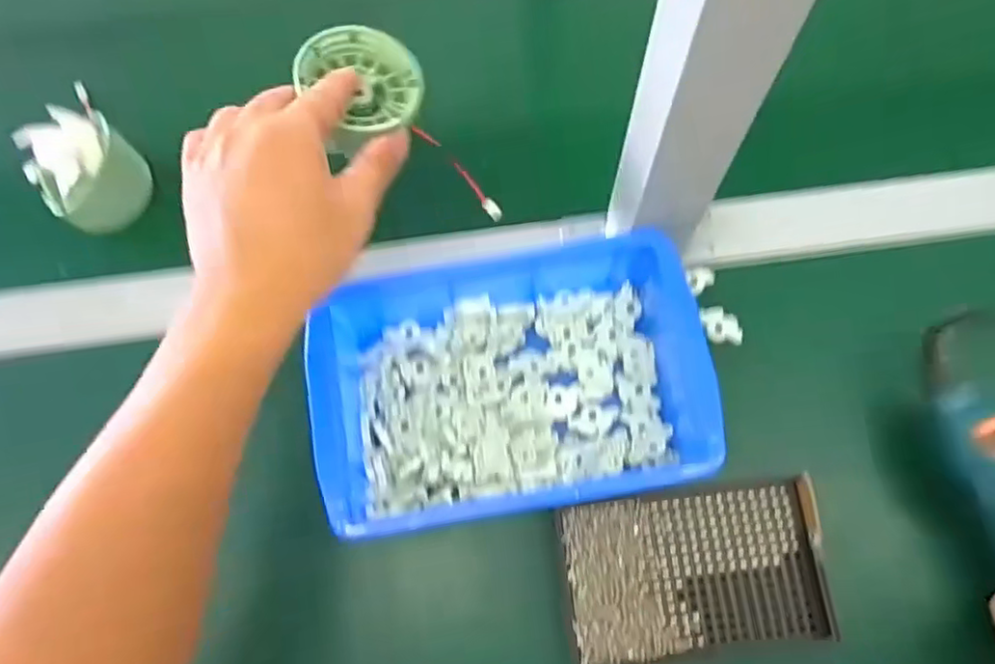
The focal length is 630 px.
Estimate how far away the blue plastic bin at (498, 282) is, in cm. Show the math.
Endpoints: (310, 421), (710, 350)
Real size ≈ 22.6 cm
Size in the image = √((710 - 310)² + (421 - 350)²) = 406 px
Depth = focal length × real size / size in the image = 630 × 22.6 / 406 = 35.1 cm
